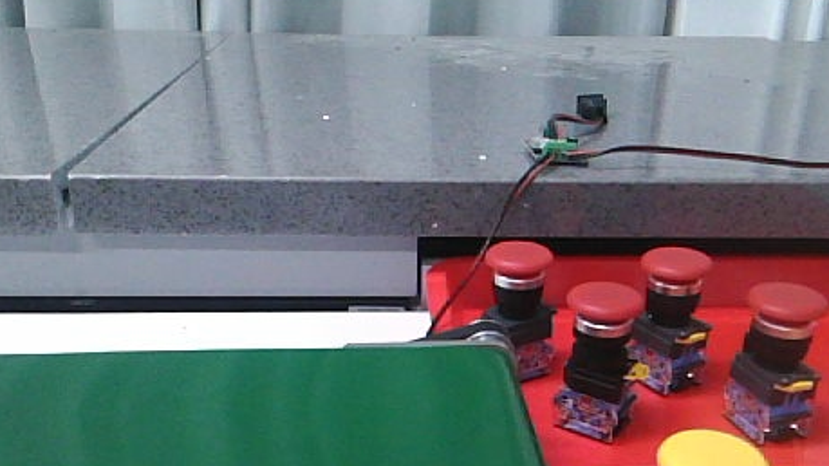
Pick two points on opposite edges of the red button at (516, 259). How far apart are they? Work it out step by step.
Physical span ≈ 3.7 cm
Edges: (484, 259), (553, 259)
Span in the image = 553 - 484 = 69 px
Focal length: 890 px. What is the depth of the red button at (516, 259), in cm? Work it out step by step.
Distance = focal length · physical span / span in the image = 890 · 3.7 / 69 = 47.7 cm
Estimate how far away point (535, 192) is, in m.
0.56
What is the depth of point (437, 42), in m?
1.05
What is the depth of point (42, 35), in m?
1.05
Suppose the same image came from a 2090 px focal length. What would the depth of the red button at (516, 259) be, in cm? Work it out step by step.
Distance = focal length · physical span / span in the image = 2090 · 3.7 / 69 = 112.1 cm
